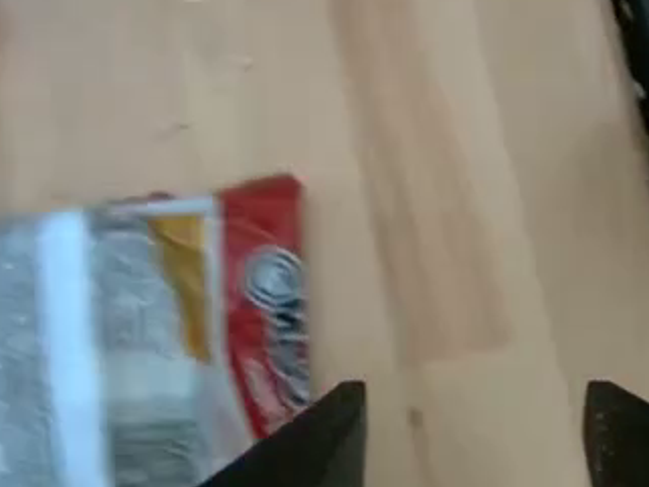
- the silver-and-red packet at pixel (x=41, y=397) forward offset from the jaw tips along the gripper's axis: 26mm.
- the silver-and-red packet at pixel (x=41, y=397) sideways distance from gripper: 89mm left.
